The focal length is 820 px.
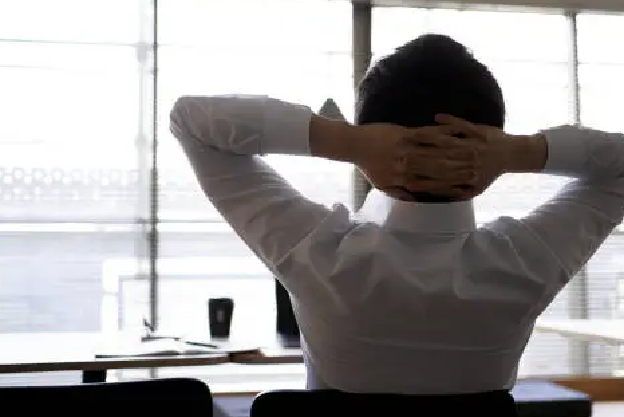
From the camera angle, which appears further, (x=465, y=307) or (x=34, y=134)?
(x=34, y=134)

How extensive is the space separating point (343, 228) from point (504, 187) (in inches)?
137

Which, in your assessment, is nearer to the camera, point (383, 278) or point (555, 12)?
point (383, 278)

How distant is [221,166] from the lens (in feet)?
3.52

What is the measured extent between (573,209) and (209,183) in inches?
19.2

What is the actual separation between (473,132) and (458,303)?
0.21 m

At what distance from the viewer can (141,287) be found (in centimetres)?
405

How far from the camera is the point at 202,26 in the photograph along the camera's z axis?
13.7ft

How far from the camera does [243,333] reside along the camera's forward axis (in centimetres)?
369

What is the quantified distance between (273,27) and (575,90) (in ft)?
5.57

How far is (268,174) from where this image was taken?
1068mm

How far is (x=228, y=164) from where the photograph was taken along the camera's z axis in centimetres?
107

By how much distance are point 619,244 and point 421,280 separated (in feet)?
12.4

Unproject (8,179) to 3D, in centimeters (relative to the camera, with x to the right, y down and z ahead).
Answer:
(-144, -14, 392)

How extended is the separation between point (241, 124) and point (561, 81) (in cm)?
382

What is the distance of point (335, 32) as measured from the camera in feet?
14.1

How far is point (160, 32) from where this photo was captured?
4.11m

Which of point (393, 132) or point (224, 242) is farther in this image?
point (224, 242)

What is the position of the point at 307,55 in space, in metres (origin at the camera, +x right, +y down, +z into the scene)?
(-0.02, -0.79, 4.25)

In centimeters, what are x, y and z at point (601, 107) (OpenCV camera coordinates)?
(160, -55, 452)

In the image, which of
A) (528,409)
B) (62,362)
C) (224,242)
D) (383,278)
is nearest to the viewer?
(383,278)

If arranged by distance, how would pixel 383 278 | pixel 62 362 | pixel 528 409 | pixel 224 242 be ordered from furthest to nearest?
1. pixel 224 242
2. pixel 528 409
3. pixel 62 362
4. pixel 383 278

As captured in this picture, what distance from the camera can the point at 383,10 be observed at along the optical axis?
4.38 metres
